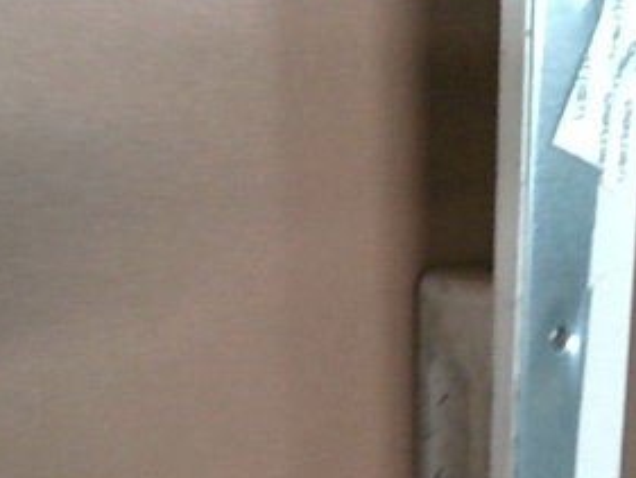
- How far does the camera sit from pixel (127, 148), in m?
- 0.14 metres
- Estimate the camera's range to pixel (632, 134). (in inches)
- 7 inches
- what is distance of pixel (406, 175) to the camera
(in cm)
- 18 centimetres
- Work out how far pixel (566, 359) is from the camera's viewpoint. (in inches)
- 7 inches
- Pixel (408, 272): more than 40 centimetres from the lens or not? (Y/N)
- N
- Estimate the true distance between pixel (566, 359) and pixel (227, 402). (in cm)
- 7 centimetres
